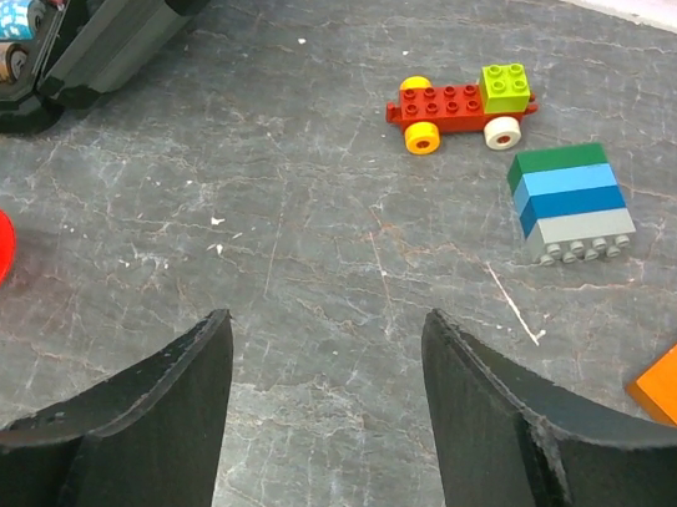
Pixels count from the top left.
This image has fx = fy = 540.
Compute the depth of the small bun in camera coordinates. Small bun not found
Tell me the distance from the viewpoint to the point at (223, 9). 53.4 centimetres
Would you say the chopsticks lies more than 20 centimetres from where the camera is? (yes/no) Chopsticks not found
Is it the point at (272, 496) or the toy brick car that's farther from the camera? The toy brick car
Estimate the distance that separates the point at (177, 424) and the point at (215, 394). 3.1 centimetres
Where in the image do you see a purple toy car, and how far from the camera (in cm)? Not in the image
